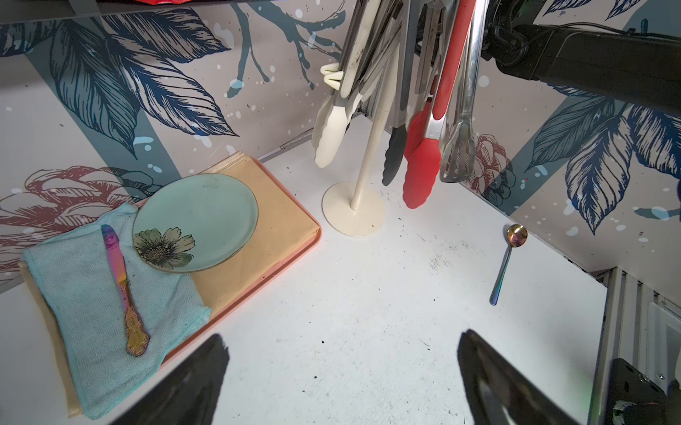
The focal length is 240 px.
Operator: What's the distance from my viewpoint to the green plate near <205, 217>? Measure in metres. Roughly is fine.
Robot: around 0.44 metres
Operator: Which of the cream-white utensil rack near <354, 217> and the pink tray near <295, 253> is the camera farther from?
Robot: the cream-white utensil rack
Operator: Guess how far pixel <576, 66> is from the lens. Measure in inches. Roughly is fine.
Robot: around 11 inches
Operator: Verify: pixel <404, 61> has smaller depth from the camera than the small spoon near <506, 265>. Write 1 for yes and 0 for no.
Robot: 1
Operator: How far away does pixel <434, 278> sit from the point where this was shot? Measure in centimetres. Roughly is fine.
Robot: around 45 centimetres
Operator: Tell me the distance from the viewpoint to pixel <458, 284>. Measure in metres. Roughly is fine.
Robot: around 0.45 metres
